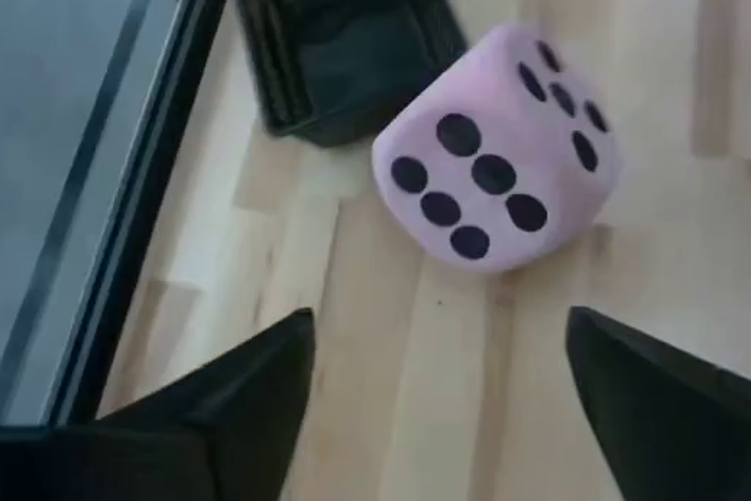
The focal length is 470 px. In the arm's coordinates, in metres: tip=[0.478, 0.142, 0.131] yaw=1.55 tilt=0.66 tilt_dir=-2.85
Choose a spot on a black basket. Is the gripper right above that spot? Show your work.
Black basket: at (356, 39)
Spot straight below the gripper: (486, 354)
Offset right in the image ~ -0.072 m
Offset up in the image ~ 0.202 m
Image right, in the arm's axes = (cos(yaw), sin(yaw)) = (cos(1.55), sin(1.55)) = (0.021, 1.000)
Image up, in the arm's axes = (-sin(yaw), cos(yaw)) = (-1.000, 0.021)
Move = offset right * image right + offset up * image up = -0.072 * (0.021, 1.000) + 0.202 * (-1.000, 0.021) = (-0.204, -0.068) m
Goal = tip + move = (0.478, 0.142) + (-0.204, -0.068) = (0.274, 0.074) m
Distance to move = sqrt((-0.204)**2 + (-0.068)**2) = 0.215 m
Lined up (within 0.02 m)? 0.215 >= 0.02, so no
